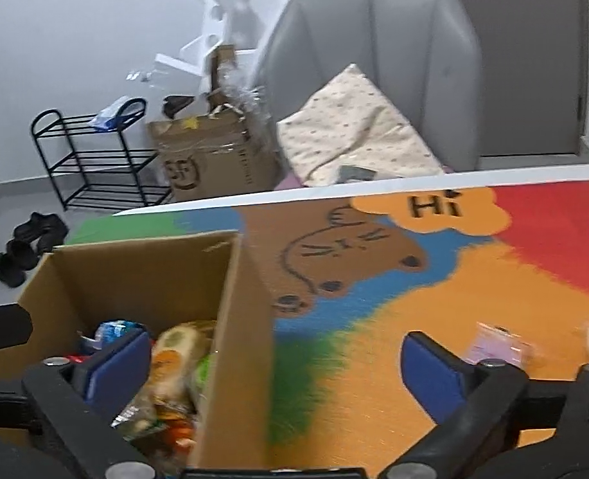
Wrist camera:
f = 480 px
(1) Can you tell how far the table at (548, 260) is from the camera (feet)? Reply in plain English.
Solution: It's 1.3 ft away.
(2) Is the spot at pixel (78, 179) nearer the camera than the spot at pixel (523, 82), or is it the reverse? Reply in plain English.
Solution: The spot at pixel (523, 82).
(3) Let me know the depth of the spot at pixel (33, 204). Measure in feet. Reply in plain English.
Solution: Estimated at 7.9 ft.
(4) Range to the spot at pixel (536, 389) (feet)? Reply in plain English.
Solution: Roughly 0.3 ft.
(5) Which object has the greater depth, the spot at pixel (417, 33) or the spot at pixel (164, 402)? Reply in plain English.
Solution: Farther: the spot at pixel (417, 33)
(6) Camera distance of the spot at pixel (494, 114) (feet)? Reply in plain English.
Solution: Estimated at 6.1 ft.
